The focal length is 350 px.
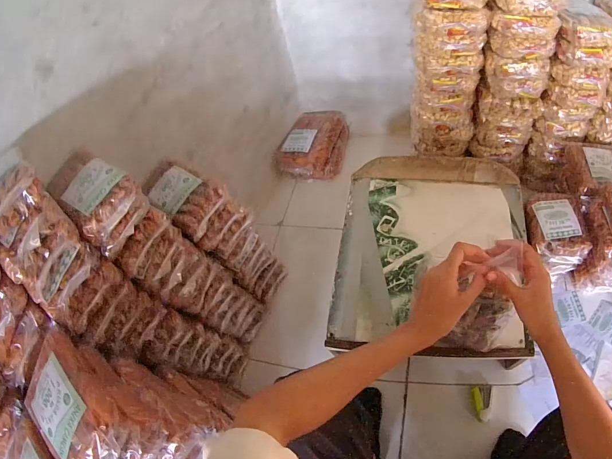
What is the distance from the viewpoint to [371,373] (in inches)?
14.26

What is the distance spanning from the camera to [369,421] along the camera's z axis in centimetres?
66.4

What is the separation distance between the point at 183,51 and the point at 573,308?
43.42 inches

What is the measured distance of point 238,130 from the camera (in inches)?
36.64

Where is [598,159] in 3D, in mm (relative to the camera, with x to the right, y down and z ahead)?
(688, -165, 615)

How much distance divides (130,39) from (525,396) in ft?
3.602

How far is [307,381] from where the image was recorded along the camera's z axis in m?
0.337

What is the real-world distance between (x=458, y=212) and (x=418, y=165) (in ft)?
0.467

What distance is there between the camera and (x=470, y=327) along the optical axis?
1.664 feet

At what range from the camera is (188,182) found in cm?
65.4

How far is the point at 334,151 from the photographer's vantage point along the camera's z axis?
110.4 centimetres

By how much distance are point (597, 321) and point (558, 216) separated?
0.311 meters

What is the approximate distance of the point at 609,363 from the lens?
55.6 cm

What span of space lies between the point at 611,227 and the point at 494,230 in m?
0.260

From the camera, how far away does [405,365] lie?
73.0cm

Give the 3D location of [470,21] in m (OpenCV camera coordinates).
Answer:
(0.303, -0.417, 0.554)

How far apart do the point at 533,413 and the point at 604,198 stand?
1.632 feet

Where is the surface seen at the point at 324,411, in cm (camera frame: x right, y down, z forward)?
(1.0, 18.5, 32.6)
